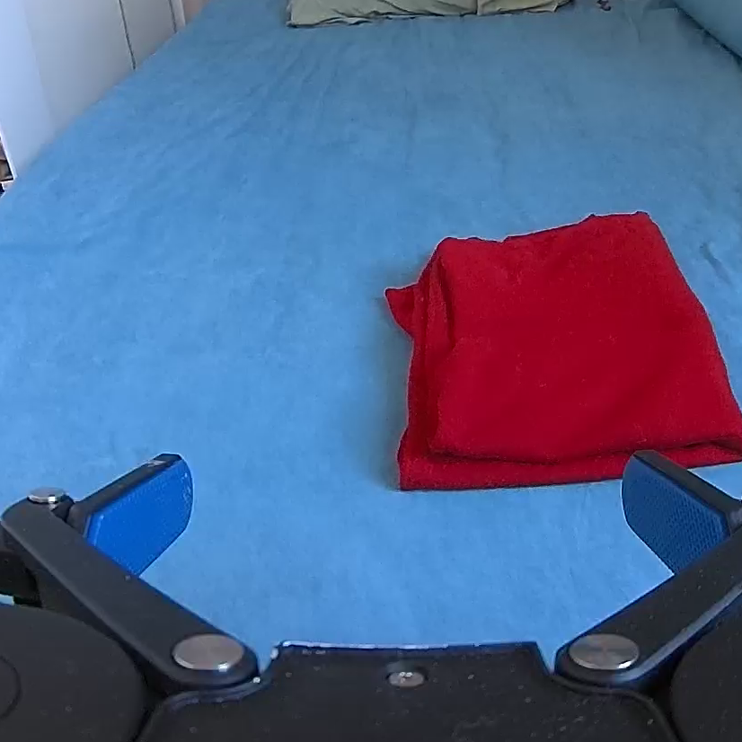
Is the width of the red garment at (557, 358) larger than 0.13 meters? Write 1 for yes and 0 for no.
1

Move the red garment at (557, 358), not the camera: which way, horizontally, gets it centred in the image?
Left

